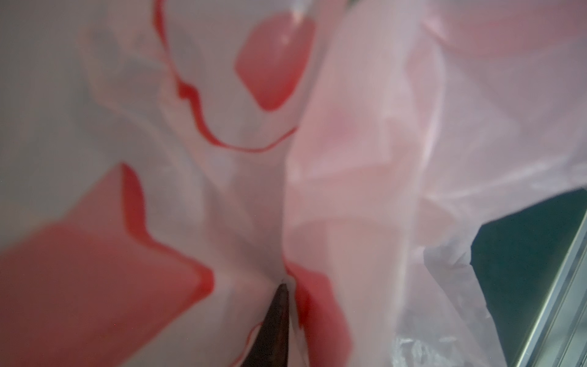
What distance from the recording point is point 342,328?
0.132 meters

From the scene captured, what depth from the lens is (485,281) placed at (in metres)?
0.151

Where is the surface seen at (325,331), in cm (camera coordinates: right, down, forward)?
(1.9, 8.0, 11.9)

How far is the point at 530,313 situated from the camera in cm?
16.3

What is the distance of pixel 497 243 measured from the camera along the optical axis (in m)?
0.144

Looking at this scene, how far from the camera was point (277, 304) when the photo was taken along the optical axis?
0.084 metres

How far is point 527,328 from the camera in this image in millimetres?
164

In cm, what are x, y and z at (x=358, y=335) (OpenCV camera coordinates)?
(4.3, 9.3, 13.4)

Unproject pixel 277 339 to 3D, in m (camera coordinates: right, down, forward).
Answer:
(-0.005, 0.048, 0.068)

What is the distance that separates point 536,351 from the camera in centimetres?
16.5

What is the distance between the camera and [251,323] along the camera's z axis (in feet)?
0.397

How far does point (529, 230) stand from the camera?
14.5 cm
